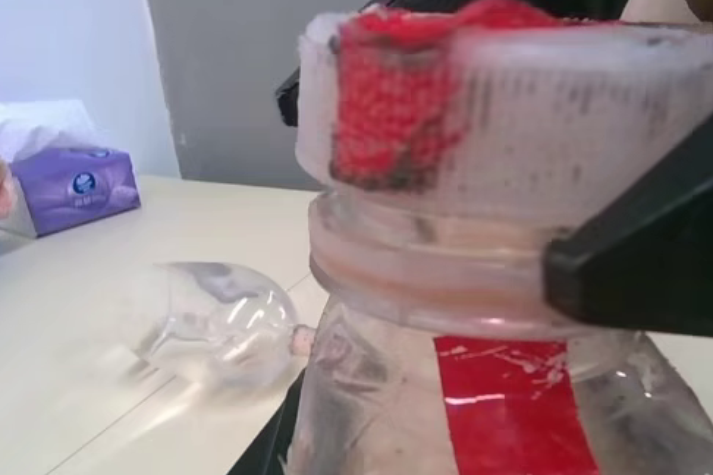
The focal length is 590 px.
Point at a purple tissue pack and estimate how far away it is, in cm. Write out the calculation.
Location: (69, 188)
Opposite edges: (51, 148), (73, 226)
Apparent span = √((73 - 51)² + (226 - 148)²) = 81 px
Actual span ≈ 8.4 cm
Depth = focal length · actual span / apparent span = 590 · 8.4 / 81 = 61.2 cm
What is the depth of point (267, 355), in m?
0.32
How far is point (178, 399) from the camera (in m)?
0.32
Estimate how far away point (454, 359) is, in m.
0.06
